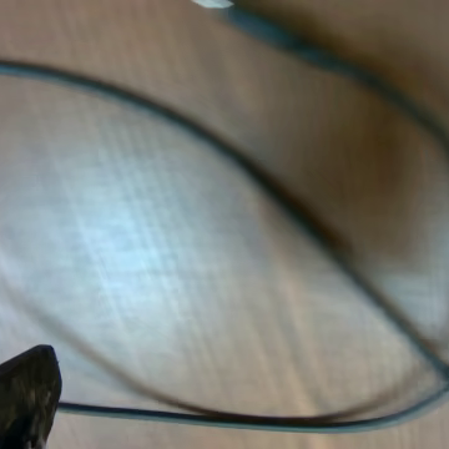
Is the curved stretch less than 6 cm from where the fingers end? Write 1 for yes and 0 for no.
0
